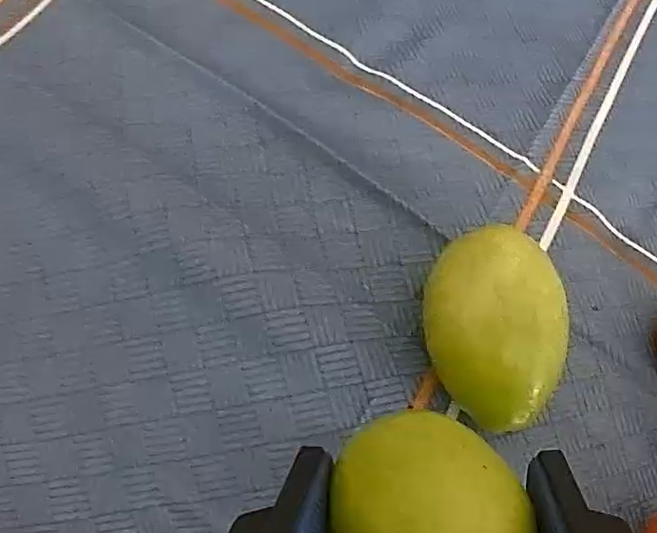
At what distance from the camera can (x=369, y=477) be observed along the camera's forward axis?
96 millimetres

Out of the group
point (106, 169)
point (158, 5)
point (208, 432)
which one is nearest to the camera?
point (208, 432)

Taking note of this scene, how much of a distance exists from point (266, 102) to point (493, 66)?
8.3 cm

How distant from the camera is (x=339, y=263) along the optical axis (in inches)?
6.39

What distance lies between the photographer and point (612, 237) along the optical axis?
0.178 meters

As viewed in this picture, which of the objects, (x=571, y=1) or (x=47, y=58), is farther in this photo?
(x=571, y=1)

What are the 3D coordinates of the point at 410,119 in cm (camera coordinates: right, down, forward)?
(2.5, -4.7, 18.3)

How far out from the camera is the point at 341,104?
0.595ft

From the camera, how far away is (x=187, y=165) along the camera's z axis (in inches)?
6.58

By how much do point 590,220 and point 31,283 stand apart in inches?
6.84

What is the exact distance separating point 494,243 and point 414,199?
0.042 metres

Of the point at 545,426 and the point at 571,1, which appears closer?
the point at 545,426

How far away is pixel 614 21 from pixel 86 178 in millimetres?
215

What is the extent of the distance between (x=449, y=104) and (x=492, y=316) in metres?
0.087

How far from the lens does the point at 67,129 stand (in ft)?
0.547

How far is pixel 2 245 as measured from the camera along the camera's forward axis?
152mm

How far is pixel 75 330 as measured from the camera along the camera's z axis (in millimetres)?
147

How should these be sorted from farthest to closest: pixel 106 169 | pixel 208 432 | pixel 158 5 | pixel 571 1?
1. pixel 571 1
2. pixel 158 5
3. pixel 106 169
4. pixel 208 432

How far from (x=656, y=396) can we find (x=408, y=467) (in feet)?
0.367

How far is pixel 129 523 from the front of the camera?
0.132 meters

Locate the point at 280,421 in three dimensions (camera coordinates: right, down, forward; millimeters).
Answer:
(-13, 39, 146)

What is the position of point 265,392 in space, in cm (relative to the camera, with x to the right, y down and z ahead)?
(-1.7, 3.2, 14.8)
